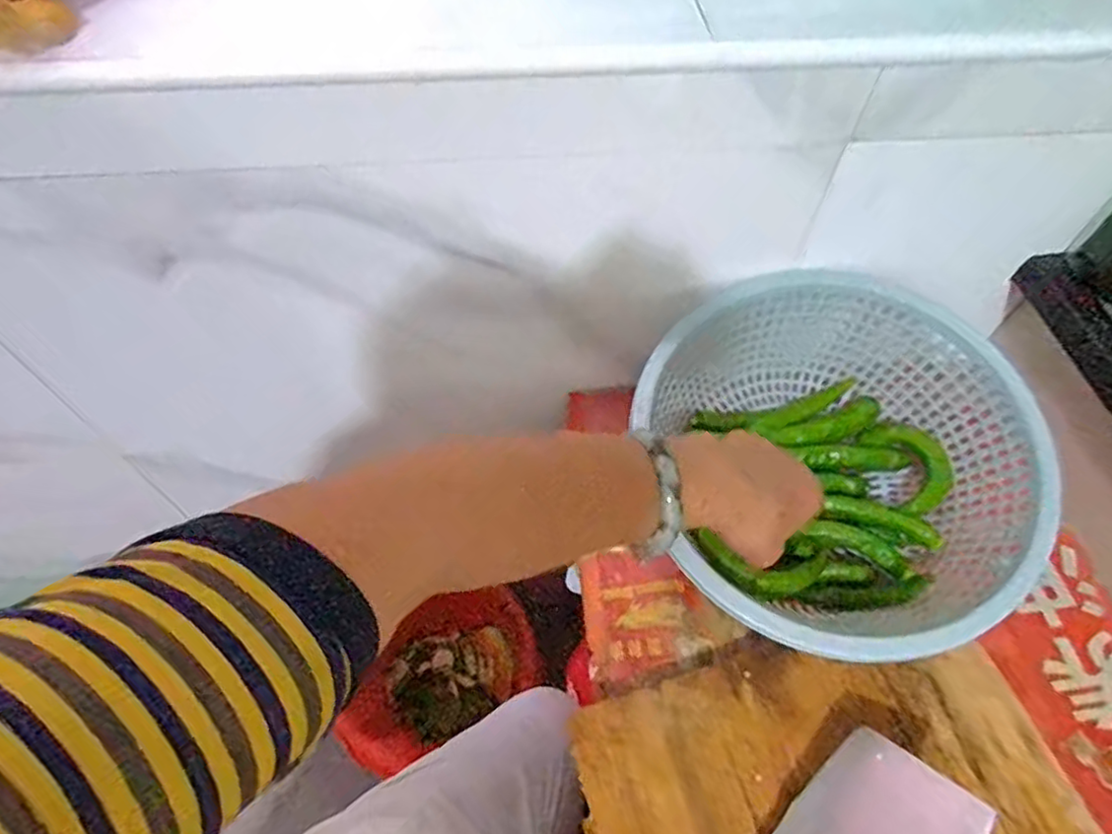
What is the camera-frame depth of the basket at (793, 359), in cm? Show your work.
Edge pixels: (629, 428), (1048, 428)
Physical size parallel to the image plane: about 31.2 cm
Size in the image = 1048 - 629 = 419 px
Focal length: about 640 px
Distance = focal length * physical size / size in the image = 640 * 31.2 / 419 = 47.7 cm
